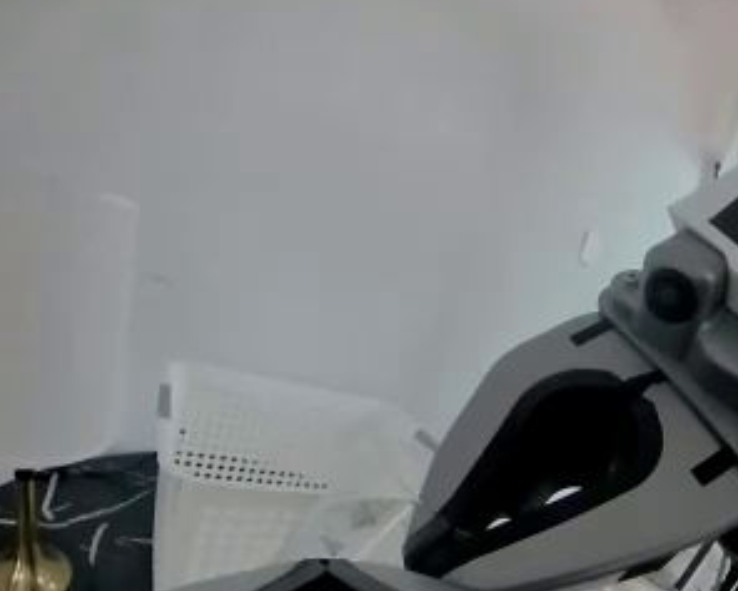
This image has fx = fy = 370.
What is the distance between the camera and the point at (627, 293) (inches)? 5.1 inches.
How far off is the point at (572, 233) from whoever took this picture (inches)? 40.3 inches.
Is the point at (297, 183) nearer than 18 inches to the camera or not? No.
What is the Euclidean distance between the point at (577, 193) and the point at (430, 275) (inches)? 22.0 inches.
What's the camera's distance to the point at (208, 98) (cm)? 52.2 centimetres.
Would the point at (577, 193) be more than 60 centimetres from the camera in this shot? Yes.
